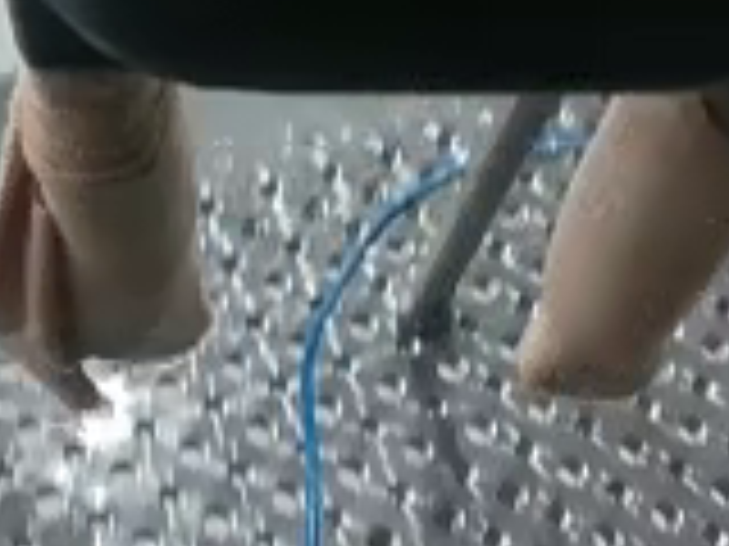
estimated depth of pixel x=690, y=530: 39.6 centimeters
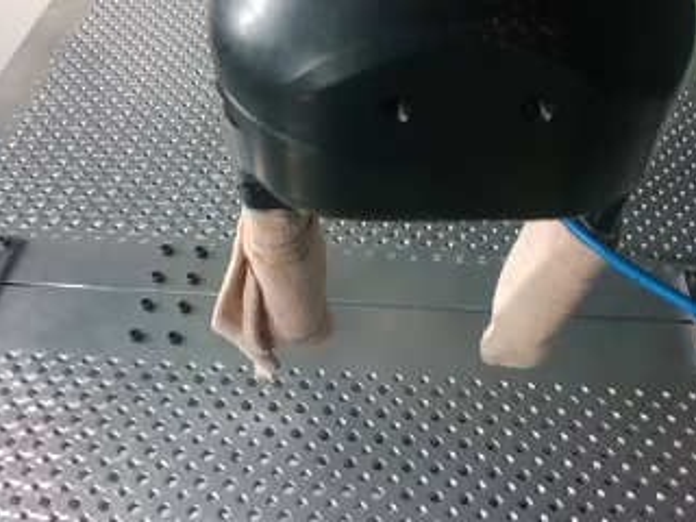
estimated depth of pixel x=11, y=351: 52.6 centimeters
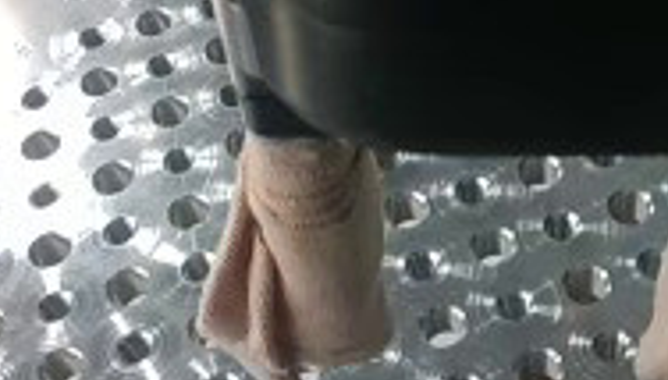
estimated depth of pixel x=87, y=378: 20.9 centimeters
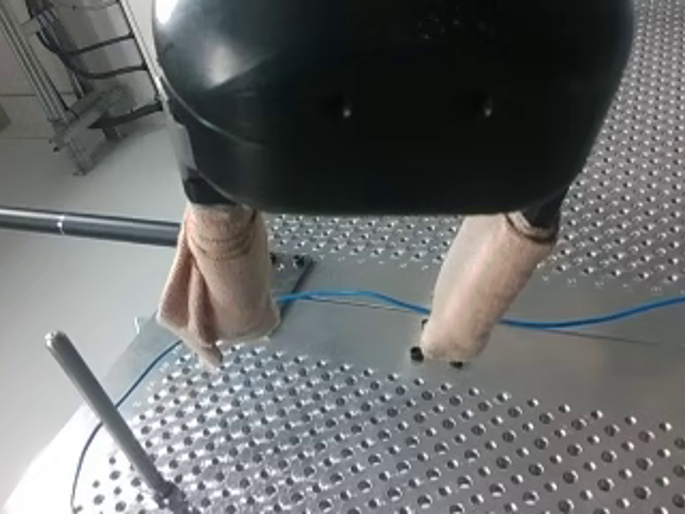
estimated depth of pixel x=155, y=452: 47.2 centimeters
